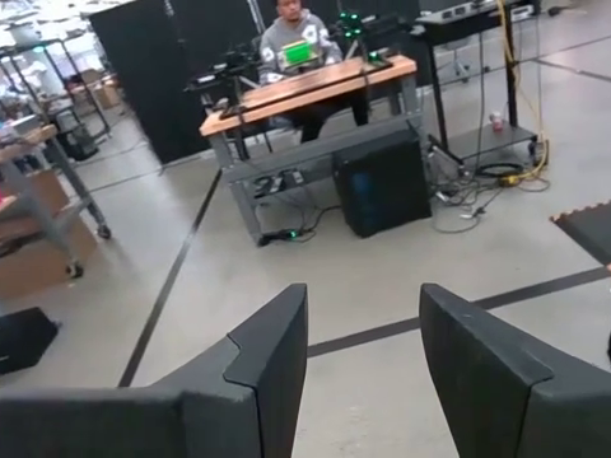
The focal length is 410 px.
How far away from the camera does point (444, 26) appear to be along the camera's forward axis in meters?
2.162

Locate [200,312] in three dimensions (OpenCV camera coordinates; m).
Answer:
(-0.565, 0.452, 2.265)

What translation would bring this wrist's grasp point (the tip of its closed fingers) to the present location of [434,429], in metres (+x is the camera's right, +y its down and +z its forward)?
(0.398, 0.623, 1.175)

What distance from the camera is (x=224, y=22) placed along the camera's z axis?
4.190 meters

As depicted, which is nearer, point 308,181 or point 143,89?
point 308,181

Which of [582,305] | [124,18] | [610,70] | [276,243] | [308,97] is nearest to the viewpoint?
[582,305]

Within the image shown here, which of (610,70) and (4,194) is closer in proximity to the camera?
(4,194)

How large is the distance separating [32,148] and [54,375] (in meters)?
1.620

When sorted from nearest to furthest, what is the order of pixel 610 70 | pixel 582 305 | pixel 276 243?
1. pixel 582 305
2. pixel 276 243
3. pixel 610 70

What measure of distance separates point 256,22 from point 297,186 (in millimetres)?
2388

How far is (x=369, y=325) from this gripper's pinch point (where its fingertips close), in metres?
1.722

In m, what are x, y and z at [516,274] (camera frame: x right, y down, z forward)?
(0.914, 0.196, 1.724)

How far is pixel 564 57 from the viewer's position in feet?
12.477

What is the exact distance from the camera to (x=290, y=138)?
2.760 meters

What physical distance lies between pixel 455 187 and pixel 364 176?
2.130 ft

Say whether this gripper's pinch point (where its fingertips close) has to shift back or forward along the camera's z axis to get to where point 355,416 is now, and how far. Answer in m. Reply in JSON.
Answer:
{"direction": "forward", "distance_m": 1.308}

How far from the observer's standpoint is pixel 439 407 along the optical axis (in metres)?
1.334

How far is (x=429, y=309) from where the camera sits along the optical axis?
99 millimetres

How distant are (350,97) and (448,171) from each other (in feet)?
2.674

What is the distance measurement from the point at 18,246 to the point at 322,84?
2.441 metres

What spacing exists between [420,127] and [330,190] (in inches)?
31.81

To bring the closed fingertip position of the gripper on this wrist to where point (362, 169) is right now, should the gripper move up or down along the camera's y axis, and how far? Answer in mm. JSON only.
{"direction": "up", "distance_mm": 332}

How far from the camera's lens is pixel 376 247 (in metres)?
2.251

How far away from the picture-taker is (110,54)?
14.074 feet

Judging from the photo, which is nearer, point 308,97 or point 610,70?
point 308,97

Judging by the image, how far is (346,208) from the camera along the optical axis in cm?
233.9

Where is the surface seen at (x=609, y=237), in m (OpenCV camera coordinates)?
(1.338, 0.036, 1.719)
